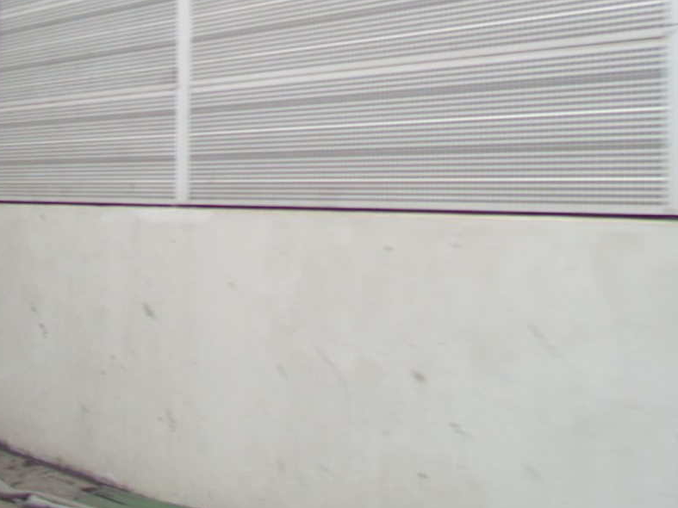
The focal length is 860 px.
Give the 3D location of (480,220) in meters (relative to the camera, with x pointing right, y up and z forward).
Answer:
(0.45, 0.11, 2.89)

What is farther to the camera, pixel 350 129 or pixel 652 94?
pixel 350 129

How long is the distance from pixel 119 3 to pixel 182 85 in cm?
57

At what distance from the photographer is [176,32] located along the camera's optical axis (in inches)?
142

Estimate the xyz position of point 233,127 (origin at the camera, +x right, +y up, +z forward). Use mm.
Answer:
(-435, 504, 3486)

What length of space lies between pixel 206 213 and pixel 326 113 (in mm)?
729

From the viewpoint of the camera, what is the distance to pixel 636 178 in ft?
8.60

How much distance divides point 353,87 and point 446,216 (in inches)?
22.9

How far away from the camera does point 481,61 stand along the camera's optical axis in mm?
2841

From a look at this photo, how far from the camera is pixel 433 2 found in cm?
292

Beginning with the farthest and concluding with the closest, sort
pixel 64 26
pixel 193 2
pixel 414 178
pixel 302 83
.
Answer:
1. pixel 64 26
2. pixel 193 2
3. pixel 302 83
4. pixel 414 178

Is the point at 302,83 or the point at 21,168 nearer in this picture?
the point at 302,83

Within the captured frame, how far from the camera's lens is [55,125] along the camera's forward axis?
4124mm

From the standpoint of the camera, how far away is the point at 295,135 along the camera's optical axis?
3303 millimetres

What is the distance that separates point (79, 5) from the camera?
3964 millimetres

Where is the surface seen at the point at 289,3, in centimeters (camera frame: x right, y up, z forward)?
(-19, 93, 324)

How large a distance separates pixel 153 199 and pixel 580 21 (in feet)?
6.40

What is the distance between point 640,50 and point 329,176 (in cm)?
113

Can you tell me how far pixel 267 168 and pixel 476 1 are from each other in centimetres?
102

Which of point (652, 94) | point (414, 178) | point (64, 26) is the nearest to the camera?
point (652, 94)

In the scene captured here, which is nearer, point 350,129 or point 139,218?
point 350,129

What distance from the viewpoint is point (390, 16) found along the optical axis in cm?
303

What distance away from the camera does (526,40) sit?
2786 millimetres
